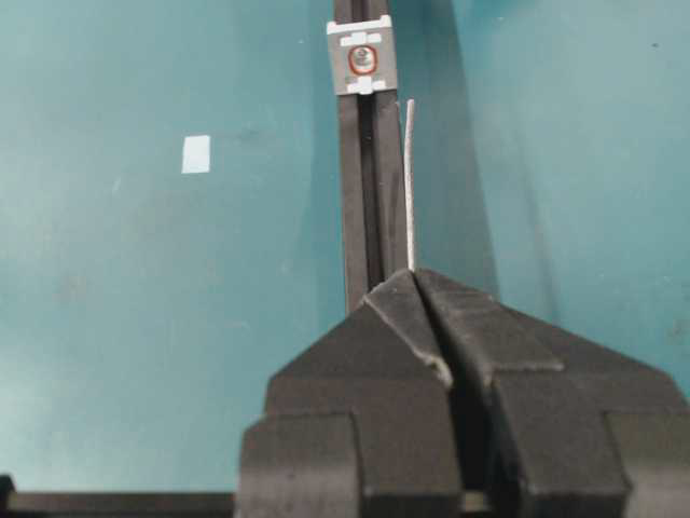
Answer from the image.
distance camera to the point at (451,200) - 0.250 m.
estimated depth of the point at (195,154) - 0.275 m.
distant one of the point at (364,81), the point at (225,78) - The point at (225,78).
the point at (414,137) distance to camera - 0.266 m.
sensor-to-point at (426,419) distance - 0.077 m.
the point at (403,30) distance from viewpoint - 0.294 m.
